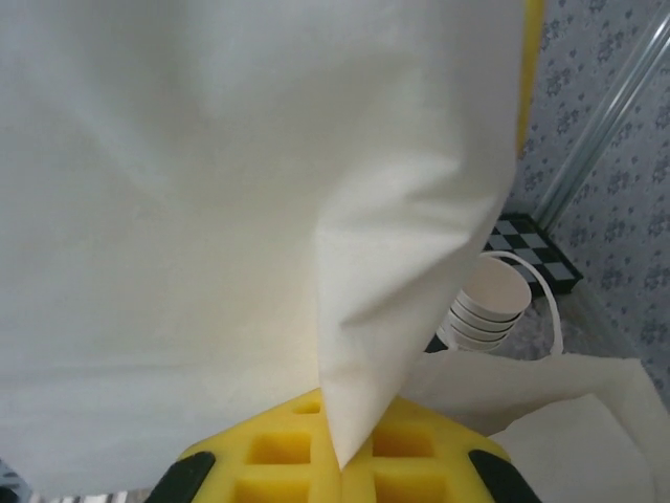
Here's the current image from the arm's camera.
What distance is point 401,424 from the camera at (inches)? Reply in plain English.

From the viewpoint of this photo, point 401,424 is 2.8 in away.

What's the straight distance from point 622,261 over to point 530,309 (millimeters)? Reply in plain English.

The direct distance between point 622,261 and point 530,309 works out to 191 mm.

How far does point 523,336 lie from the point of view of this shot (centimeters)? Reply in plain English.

In this image, the depth of point 523,336 is roughly 64.2 cm.

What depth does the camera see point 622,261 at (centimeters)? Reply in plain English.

The camera is separated from point 622,261 by 71.0 cm.

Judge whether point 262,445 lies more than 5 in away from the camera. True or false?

false

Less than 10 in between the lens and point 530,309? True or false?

false

